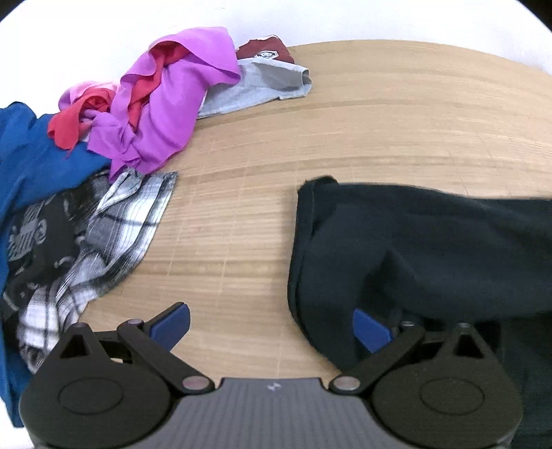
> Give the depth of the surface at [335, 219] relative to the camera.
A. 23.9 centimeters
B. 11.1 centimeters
A
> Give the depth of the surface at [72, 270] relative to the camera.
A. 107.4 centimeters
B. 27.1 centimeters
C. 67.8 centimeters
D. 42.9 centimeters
B
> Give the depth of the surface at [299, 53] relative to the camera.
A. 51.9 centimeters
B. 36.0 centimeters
A
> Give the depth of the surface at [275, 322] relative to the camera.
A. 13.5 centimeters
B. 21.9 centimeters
B
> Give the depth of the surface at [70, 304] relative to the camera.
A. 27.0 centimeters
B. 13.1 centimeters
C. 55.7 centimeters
A
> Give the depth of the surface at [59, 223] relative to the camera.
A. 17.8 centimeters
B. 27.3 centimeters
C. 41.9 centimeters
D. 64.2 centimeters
B
